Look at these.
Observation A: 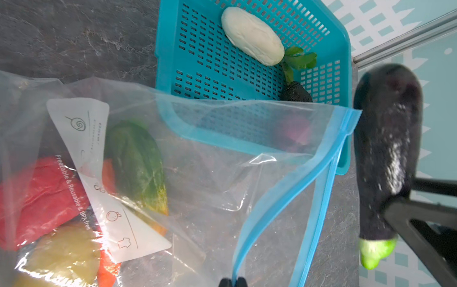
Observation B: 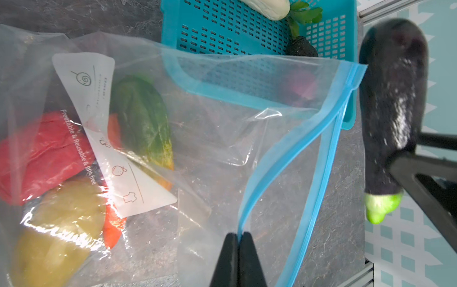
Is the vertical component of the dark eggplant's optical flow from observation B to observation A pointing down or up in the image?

Down.

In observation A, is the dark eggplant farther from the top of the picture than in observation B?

Yes.

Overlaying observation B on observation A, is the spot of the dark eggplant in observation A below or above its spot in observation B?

Below.

